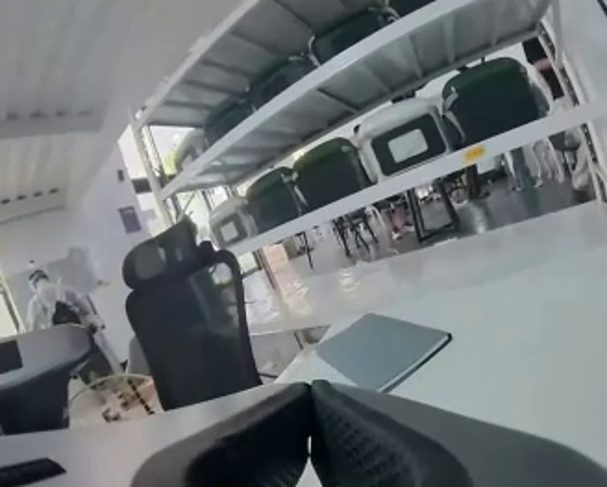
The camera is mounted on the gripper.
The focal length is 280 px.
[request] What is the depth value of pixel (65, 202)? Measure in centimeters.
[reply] About 361.2 centimeters.
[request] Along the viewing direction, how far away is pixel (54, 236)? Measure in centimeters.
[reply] About 336.0 centimeters.
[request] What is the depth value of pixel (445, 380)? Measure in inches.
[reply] About 12.8 inches.
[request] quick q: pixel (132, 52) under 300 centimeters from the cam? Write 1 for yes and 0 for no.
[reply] 1
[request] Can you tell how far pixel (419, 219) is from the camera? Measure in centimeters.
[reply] About 319.7 centimeters.
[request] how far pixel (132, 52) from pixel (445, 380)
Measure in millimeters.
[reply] About 2922 millimeters.
